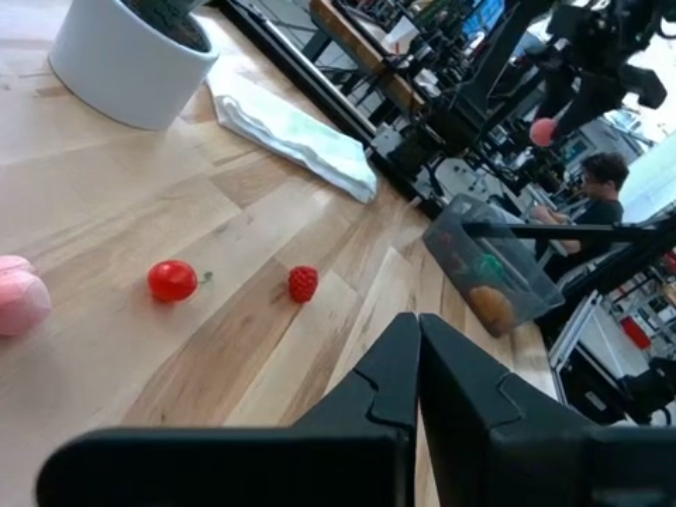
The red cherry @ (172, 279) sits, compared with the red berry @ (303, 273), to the left in the photo.
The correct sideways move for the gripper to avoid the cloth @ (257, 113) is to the right.
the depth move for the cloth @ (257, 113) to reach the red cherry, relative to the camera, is closer
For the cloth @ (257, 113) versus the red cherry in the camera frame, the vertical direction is up.
